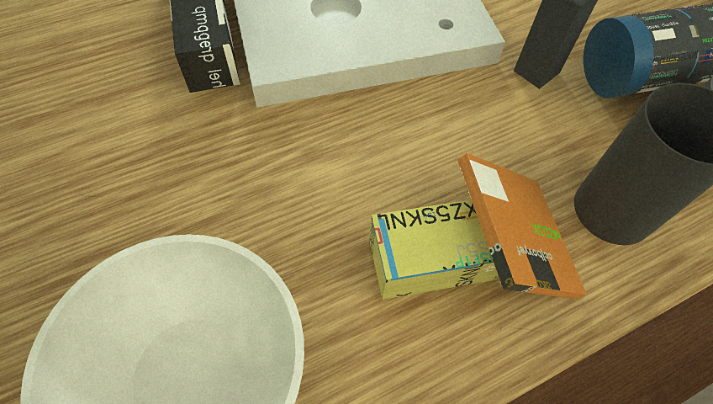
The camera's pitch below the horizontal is 60°.
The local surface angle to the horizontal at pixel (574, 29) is 90°.
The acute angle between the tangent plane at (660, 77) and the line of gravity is 9°.
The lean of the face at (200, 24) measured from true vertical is 90°.
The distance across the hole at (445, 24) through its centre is 0.5 inches.
